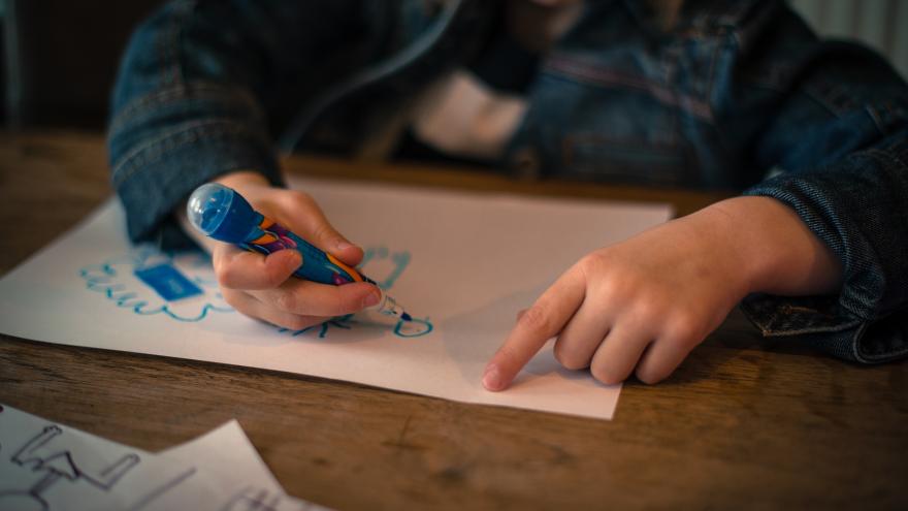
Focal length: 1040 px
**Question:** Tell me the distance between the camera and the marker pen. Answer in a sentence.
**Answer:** It's 44.8 centimeters away.

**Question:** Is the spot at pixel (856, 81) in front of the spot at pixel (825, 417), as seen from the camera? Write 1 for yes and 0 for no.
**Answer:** 0

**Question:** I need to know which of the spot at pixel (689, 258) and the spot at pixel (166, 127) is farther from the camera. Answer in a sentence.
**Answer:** The farther one is the spot at pixel (166, 127).

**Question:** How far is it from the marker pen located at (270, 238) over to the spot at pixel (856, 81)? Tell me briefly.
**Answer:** 34.1 centimeters

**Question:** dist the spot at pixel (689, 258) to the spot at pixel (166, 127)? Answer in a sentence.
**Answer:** It comes to 30.7 centimeters.

